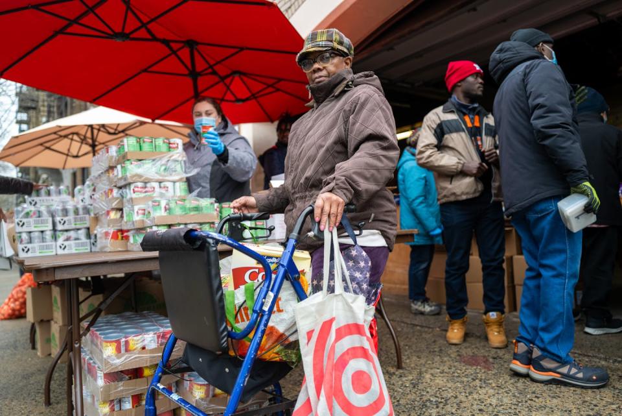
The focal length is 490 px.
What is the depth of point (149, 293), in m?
3.887
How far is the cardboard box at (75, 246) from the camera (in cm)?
371.7
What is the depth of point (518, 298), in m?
4.730
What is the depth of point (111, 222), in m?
3.408
